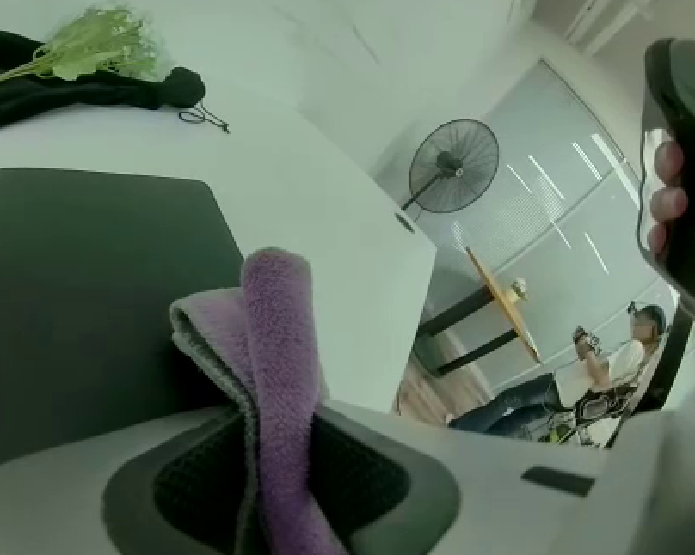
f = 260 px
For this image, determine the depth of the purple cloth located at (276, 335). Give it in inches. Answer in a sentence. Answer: The distance from the camera to the purple cloth located at (276, 335) is 3.5 in.
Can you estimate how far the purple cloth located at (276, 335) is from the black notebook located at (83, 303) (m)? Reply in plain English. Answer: Straight-line distance, the black notebook located at (83, 303) to the purple cloth located at (276, 335): 0.088 m.
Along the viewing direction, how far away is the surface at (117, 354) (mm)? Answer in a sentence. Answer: The camera sees the surface at (117, 354) at a depth of 76 mm.
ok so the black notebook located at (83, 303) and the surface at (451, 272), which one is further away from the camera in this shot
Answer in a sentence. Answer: Looking at the black notebook located at (83, 303) and the surface at (451, 272), the one further back is the surface at (451, 272).
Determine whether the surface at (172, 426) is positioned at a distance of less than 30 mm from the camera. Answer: nope
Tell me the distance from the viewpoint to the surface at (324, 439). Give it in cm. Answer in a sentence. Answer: In this image, the depth of the surface at (324, 439) is roughly 8.1 cm.
